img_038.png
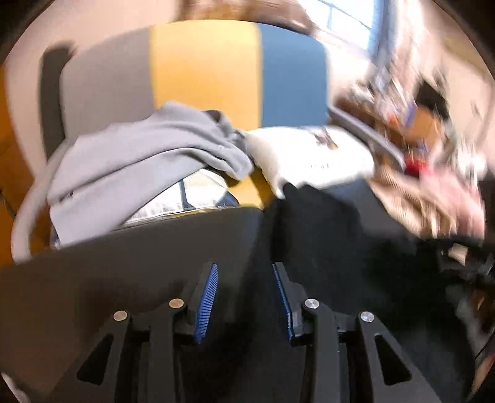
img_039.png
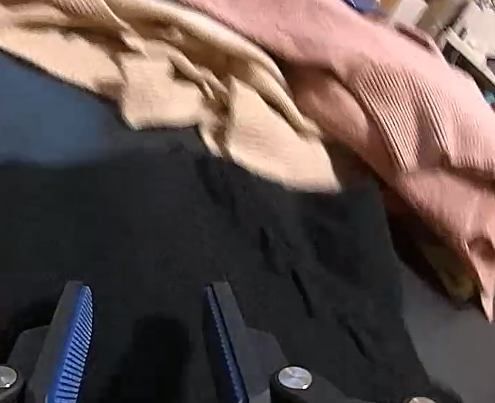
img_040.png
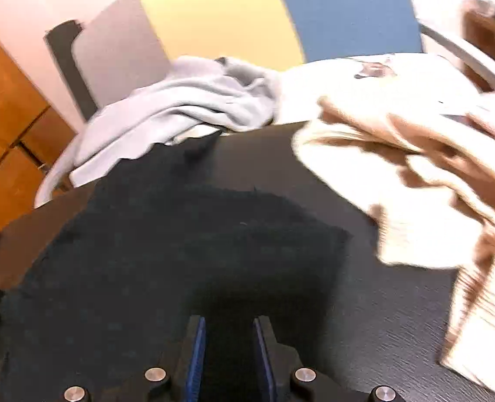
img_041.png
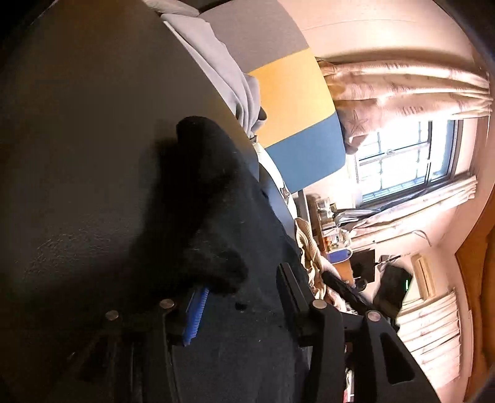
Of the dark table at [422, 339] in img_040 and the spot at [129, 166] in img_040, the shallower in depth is the dark table at [422, 339] in img_040.
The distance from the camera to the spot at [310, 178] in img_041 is 109.4 centimetres.
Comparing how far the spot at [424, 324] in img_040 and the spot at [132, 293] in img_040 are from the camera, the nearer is the spot at [424, 324] in img_040.
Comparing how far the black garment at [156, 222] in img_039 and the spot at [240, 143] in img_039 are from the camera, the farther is the spot at [240, 143] in img_039.
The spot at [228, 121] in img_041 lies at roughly 31.6 centimetres from the camera.
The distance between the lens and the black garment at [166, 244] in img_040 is 21.8 centimetres.
